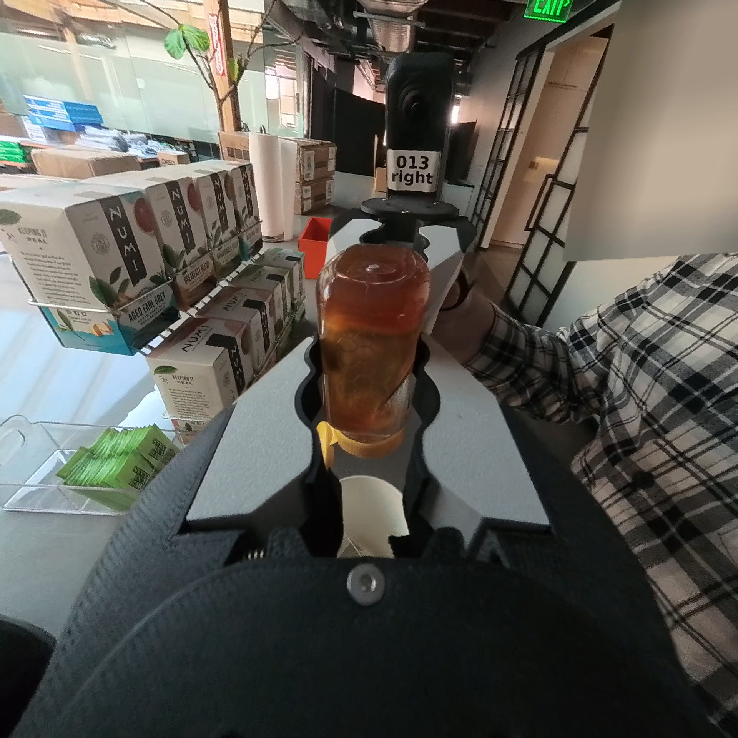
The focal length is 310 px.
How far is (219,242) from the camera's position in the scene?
43.6 cm

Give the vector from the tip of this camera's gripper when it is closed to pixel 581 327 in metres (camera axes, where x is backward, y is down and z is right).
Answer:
(-0.229, -0.035, 0.261)

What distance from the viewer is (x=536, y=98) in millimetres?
3951

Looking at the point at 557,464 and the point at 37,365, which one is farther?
the point at 37,365

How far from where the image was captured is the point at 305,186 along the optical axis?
52.33 inches

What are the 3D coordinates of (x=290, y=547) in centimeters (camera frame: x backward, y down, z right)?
(-5.7, 3.3, -1.4)

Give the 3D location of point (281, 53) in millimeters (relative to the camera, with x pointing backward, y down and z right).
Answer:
(-4647, -4739, -1318)

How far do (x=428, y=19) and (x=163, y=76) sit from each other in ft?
13.207

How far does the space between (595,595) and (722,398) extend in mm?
251

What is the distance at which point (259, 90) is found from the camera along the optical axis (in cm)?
447.0

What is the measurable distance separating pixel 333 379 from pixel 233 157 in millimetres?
1614

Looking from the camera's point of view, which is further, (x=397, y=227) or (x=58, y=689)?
(x=397, y=227)

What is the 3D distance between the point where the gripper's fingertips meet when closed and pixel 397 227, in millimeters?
115

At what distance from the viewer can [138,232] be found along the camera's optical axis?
0.292 metres

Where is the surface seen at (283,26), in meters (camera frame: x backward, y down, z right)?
(-4.351, -4.810, -1.202)

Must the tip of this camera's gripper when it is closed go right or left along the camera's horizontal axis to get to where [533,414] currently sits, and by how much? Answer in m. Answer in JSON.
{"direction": "right", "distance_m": 0.220}

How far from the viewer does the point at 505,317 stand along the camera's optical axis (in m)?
0.375

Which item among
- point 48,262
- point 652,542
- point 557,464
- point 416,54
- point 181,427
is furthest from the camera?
point 181,427

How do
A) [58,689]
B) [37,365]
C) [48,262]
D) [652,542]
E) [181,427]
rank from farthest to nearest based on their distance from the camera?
[37,365] → [181,427] → [48,262] → [652,542] → [58,689]

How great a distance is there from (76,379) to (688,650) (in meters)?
0.717

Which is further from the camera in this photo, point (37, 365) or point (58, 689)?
point (37, 365)

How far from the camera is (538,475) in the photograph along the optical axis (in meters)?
0.071

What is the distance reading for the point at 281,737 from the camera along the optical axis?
36mm

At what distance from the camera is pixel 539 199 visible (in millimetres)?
3282

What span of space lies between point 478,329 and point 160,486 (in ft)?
1.139

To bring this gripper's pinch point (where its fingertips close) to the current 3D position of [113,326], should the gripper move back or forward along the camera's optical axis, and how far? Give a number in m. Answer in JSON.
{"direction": "forward", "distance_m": 0.133}

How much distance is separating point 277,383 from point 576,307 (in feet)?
9.518
